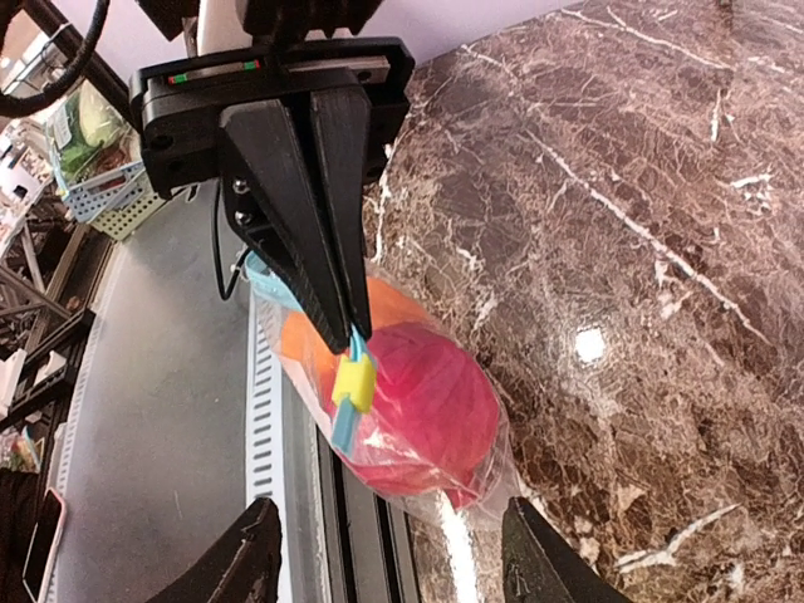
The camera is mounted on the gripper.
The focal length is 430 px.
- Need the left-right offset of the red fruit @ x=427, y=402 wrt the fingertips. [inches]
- right by 0.5in
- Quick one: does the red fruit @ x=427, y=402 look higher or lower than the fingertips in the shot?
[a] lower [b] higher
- b
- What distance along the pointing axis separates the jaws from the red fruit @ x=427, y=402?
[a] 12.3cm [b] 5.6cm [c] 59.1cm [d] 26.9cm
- b
